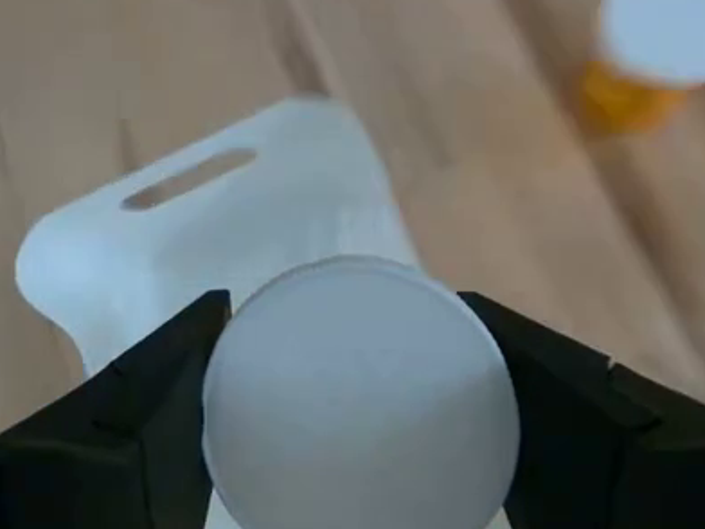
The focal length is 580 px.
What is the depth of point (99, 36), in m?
0.32
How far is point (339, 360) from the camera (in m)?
0.08
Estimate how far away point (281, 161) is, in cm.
28.0
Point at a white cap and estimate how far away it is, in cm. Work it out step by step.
Position in the image: (362, 420)
Edge pixels: (204, 396), (513, 396)
Size in pixels = 513 - 204 = 309 px
Actual size ≈ 4.3 cm
Distance = focal length · actual size / size in pixels = 580 · 4.3 / 309 = 8.1 cm
